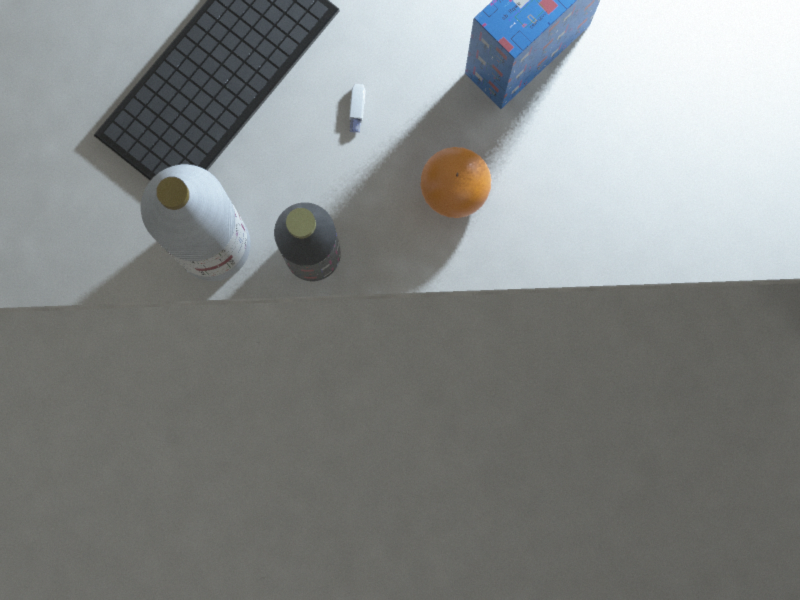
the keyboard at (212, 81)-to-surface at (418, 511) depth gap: 0.74 m
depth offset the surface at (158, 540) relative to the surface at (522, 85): 0.74 m
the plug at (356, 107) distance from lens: 1.71 m
